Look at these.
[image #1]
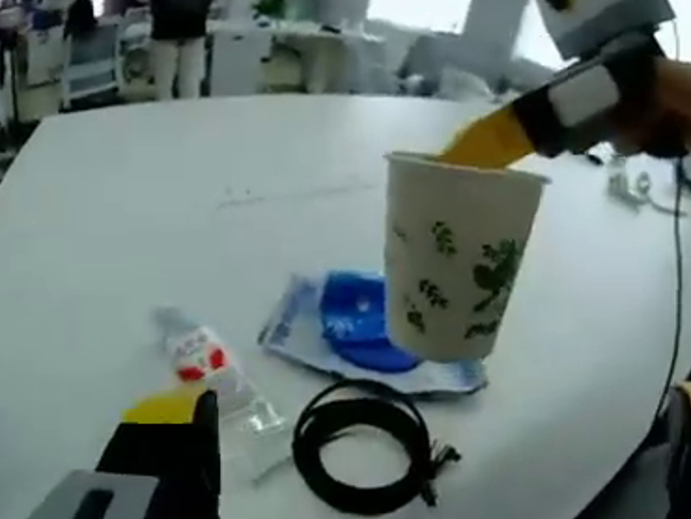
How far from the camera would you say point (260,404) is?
11.1 inches
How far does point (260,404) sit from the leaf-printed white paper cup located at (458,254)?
8.2 inches
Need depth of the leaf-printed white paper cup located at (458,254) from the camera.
5.6 inches
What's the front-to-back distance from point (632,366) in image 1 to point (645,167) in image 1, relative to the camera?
32.1 inches
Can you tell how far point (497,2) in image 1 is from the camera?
100.0 inches
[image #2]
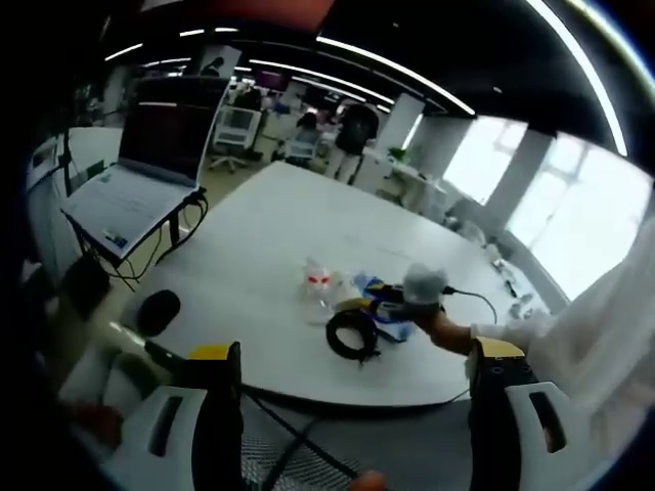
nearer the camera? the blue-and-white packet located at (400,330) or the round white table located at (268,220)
the blue-and-white packet
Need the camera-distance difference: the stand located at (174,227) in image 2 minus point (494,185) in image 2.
-92.6 inches
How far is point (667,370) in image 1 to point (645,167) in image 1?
48.5 inches
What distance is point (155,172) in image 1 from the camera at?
25.3 inches
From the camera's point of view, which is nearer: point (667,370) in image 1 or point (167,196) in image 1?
point (667,370) in image 1
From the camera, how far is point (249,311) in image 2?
15.3 inches
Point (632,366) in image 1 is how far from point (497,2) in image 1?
126.0 inches
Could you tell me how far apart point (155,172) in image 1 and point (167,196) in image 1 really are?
3.9 inches
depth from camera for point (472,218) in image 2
108.2 inches
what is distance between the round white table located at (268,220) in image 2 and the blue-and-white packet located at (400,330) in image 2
20.3 inches
